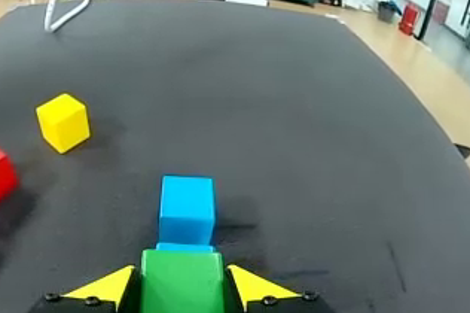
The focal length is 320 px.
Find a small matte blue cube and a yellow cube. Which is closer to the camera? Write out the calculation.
Small matte blue cube: at (188, 197), depth ≈ 17.5 cm
Yellow cube: at (66, 128), depth ≈ 22.7 cm
Compare the depths: 17.5 < 22.7
Closer to the camera: small matte blue cube
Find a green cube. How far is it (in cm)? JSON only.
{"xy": [180, 307], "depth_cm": 9.8}
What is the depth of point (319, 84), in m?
0.344
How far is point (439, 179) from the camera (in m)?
0.240
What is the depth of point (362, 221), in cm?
20.4
